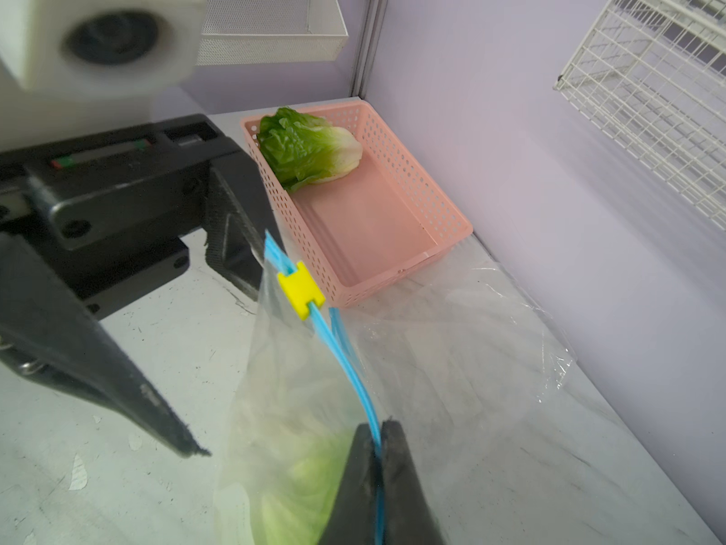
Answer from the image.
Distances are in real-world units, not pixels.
The segment joining the spot at (429, 389) and the spot at (382, 29) has a length of 0.701 metres.
The depth of the spot at (620, 221) is 0.413 metres.
The spot at (478, 462) has a depth from the camera of 0.396 metres.
Depth-wise, the spot at (487, 157) exceeds the spot at (429, 389) by 0.124 metres.
Seen from the camera, of the spot at (527, 250) and the spot at (152, 403) the further one is the spot at (527, 250).
Relative to the camera, the spot at (382, 29) sits at a depth of 0.668 metres.
